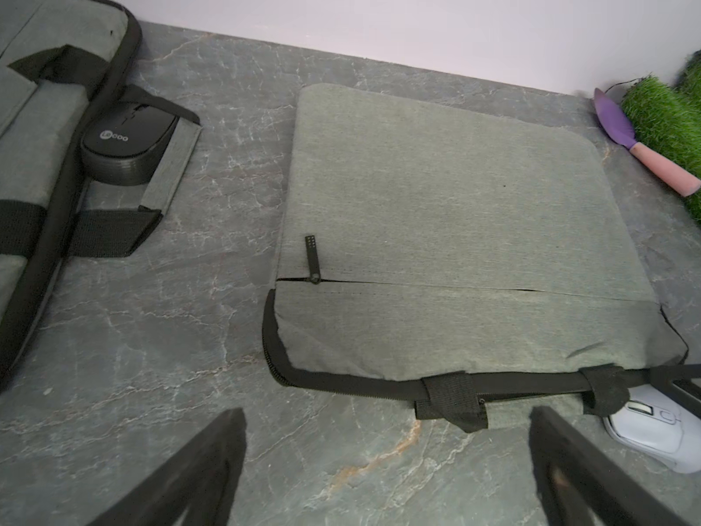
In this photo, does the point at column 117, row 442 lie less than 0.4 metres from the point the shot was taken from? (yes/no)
yes
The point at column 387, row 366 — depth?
0.219 metres
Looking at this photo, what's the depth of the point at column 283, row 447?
0.224 metres
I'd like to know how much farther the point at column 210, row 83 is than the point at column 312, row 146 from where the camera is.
0.052 metres
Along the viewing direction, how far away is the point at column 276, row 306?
0.230 metres
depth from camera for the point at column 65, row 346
0.235 metres
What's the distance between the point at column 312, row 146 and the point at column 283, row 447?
0.251 metres
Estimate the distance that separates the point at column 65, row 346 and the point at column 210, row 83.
0.280 metres
